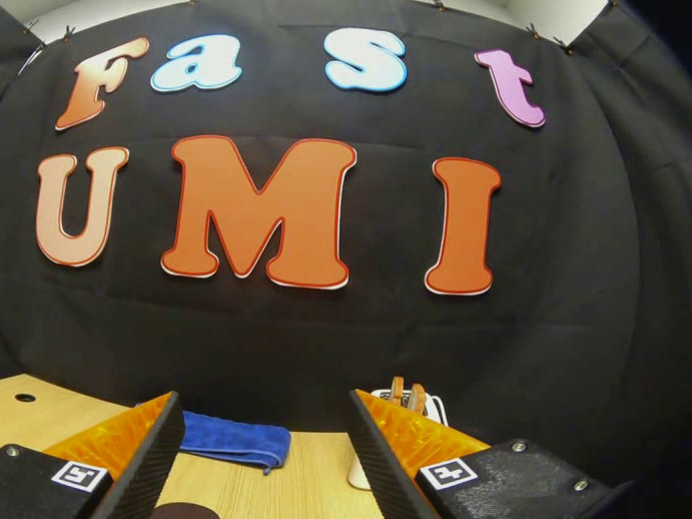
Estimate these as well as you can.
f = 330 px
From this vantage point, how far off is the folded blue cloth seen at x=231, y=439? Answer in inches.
18.2 in or so.
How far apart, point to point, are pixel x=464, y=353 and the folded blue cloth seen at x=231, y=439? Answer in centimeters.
approx 47.1 cm
